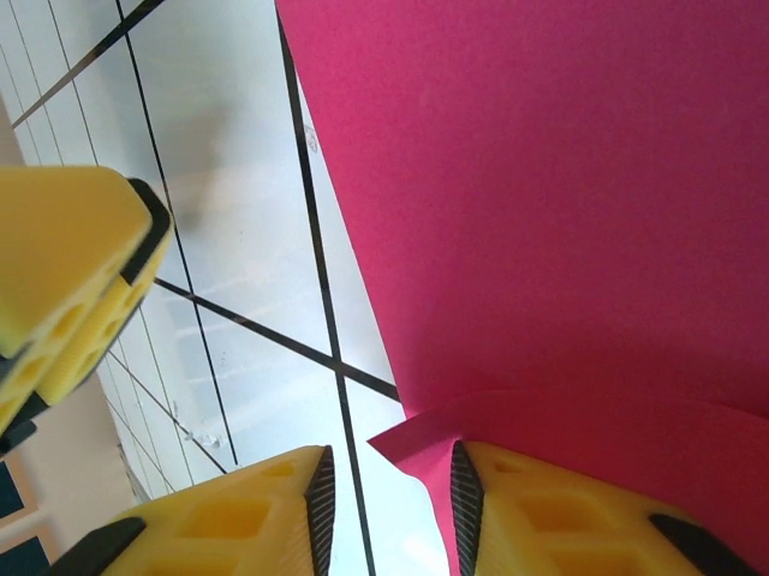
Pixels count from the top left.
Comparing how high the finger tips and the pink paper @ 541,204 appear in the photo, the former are lower.
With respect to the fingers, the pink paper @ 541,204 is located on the right.
